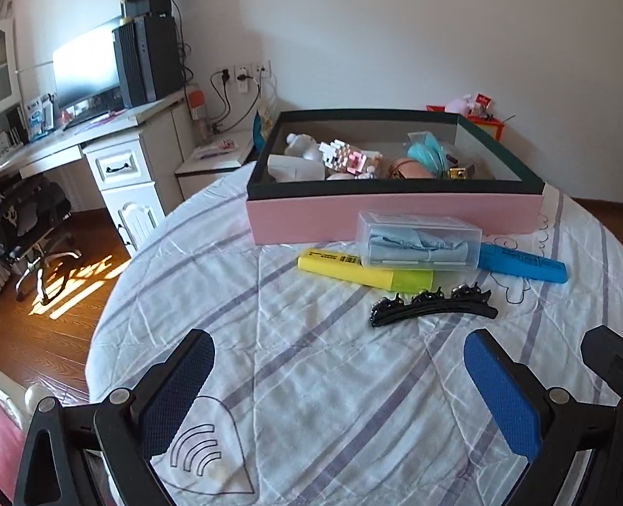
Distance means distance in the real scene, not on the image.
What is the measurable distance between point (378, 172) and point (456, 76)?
50.98 inches

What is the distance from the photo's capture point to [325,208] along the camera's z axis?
0.24 m

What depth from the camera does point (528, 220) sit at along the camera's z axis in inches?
9.57

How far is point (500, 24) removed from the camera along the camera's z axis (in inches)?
36.04

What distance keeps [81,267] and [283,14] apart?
5.484 feet

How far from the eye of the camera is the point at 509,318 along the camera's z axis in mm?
181

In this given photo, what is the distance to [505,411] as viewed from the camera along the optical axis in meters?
0.06

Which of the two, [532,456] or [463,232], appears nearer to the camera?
[532,456]

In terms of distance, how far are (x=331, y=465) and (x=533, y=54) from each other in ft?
5.87

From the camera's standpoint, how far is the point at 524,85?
109.0 cm

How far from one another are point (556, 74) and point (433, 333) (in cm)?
178.9

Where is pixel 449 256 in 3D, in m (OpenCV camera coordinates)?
(0.101, 0.003, 0.205)

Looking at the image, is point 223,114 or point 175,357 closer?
point 175,357

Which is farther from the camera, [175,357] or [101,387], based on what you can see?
[101,387]

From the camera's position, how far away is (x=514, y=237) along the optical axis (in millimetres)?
250

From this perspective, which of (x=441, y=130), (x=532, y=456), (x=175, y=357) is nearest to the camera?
(x=532, y=456)

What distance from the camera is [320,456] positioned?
12.9 cm

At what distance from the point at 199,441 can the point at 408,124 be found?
1.493 ft

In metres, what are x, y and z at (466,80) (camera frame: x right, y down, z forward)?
(0.727, -0.832, 1.138)

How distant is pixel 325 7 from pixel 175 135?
0.84 metres

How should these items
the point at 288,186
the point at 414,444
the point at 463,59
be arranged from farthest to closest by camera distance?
the point at 463,59 > the point at 288,186 > the point at 414,444

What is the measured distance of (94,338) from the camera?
194mm

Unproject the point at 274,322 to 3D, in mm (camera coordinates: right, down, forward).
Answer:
(-26, 47, 200)
